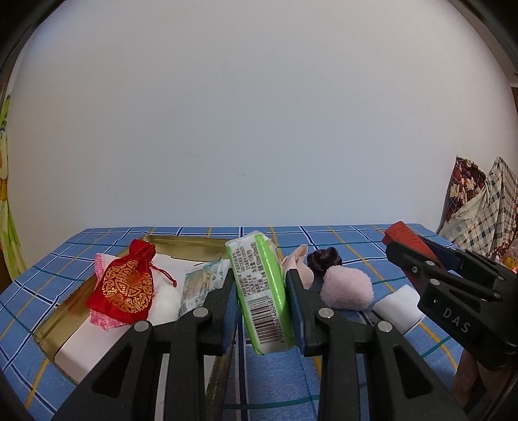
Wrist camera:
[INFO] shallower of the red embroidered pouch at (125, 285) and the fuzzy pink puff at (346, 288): The red embroidered pouch.
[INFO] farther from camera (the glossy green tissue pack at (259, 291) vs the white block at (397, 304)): The white block.
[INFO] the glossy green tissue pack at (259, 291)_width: 2.5 centimeters.
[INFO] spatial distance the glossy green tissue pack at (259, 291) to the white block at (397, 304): 23.2 centimeters.
